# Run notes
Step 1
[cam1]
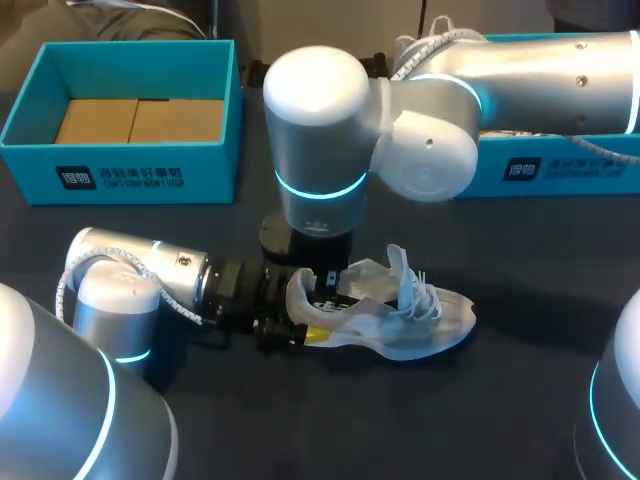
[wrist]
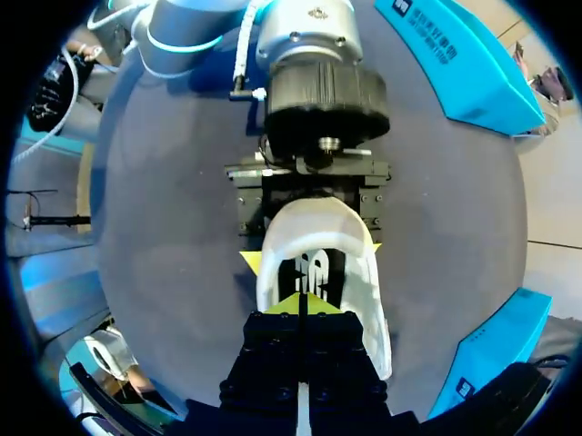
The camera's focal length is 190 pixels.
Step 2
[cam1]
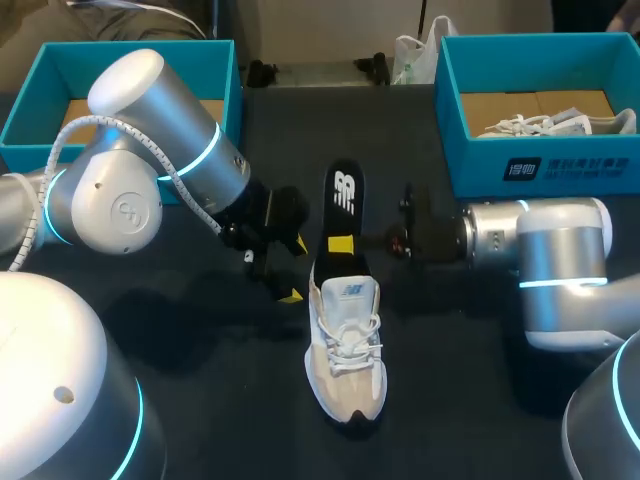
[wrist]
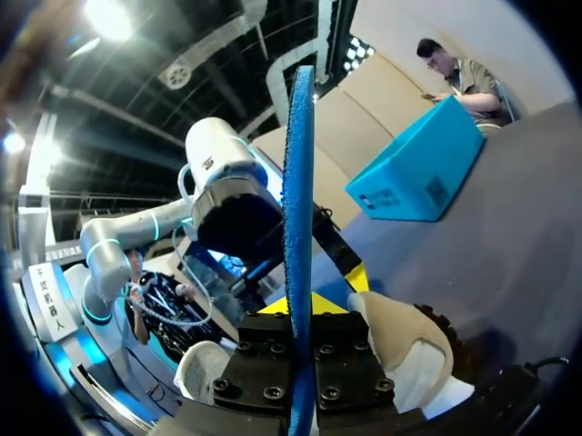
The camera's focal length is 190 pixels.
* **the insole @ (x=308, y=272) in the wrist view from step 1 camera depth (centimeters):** 16
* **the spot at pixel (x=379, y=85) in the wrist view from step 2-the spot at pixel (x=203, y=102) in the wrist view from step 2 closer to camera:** spot at pixel (x=379, y=85) in the wrist view from step 2
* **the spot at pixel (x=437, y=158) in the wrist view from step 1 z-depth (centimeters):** 21
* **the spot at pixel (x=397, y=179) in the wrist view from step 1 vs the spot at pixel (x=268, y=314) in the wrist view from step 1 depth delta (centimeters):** 12
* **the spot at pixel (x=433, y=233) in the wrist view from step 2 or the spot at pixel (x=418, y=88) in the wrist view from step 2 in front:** spot at pixel (x=433, y=233) in the wrist view from step 2
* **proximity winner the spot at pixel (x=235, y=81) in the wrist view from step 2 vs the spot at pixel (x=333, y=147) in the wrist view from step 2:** spot at pixel (x=333, y=147) in the wrist view from step 2
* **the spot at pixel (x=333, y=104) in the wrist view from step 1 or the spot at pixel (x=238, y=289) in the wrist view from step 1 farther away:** spot at pixel (x=238, y=289) in the wrist view from step 1
